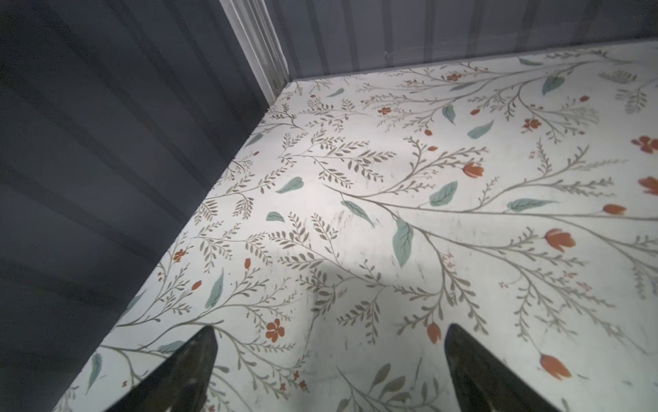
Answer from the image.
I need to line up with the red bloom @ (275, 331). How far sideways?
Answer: Approximately 3.9 cm to the left.
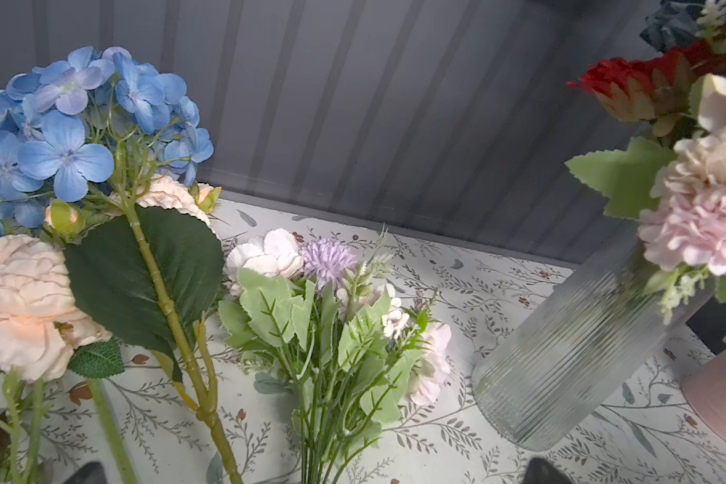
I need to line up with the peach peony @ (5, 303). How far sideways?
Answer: Approximately 15.9 cm to the left.
